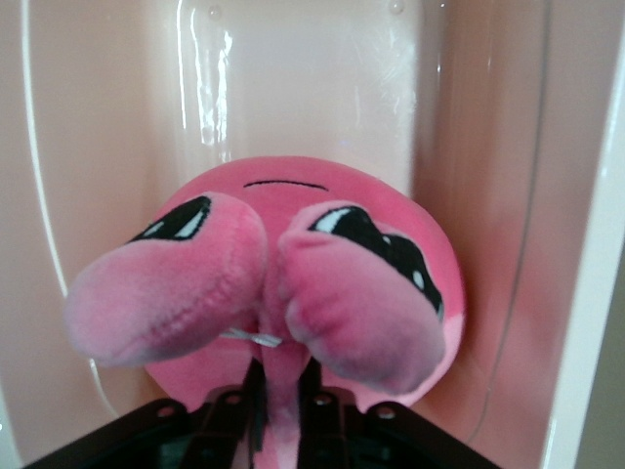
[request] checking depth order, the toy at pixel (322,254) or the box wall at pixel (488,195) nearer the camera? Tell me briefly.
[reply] The toy, by the look of it.
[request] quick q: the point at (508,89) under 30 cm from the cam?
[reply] yes
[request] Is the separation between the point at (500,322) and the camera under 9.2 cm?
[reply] no
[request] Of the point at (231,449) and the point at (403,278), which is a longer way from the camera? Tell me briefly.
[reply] The point at (403,278), I'd say.
